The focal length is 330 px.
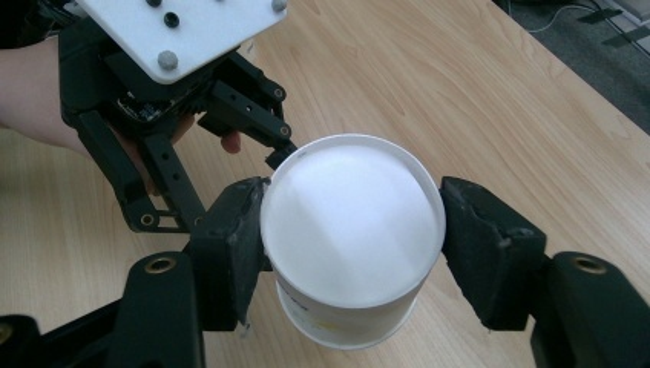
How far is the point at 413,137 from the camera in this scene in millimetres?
320

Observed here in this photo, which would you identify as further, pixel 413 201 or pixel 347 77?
pixel 347 77

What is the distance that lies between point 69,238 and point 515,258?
13.46 inches

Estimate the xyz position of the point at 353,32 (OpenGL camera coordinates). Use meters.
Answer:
(0.034, 0.175, -0.386)

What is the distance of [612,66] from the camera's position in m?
1.211

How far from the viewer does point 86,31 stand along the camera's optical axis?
0.426ft

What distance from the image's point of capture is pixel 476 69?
0.355 metres

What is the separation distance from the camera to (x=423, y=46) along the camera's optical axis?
372mm

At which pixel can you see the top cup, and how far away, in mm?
(353,223), 90 mm

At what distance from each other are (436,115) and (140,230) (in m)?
0.281

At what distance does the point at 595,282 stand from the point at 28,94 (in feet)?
0.740

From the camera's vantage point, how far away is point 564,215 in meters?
0.280

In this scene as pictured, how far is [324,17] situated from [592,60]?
4.329 ft

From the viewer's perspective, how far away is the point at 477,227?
0.078 metres

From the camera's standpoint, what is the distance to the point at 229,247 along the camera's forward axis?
68 millimetres

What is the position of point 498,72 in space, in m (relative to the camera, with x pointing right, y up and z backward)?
(0.186, 0.118, -0.352)

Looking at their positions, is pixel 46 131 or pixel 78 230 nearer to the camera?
pixel 46 131

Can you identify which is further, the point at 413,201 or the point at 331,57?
the point at 331,57
